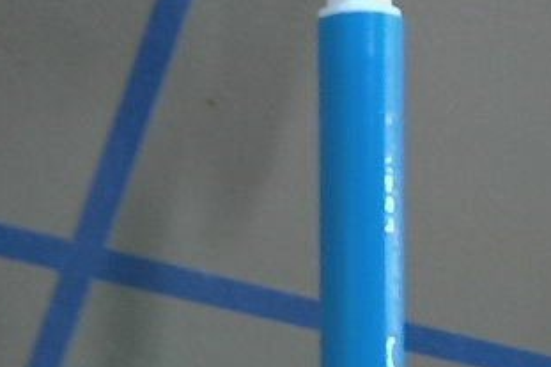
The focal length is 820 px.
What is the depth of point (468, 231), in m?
0.276
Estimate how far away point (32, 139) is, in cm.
23.7
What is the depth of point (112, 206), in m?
0.245
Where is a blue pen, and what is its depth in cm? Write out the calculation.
Position in the image: (358, 20)
Endpoints: (322, 267), (403, 267)
Apparent size = 403 − 322 = 81 px
Real size ≈ 1.5 cm
Depth = focal length × real size ÷ apparent size = 820 × 1.5 ÷ 81 = 15.2 cm
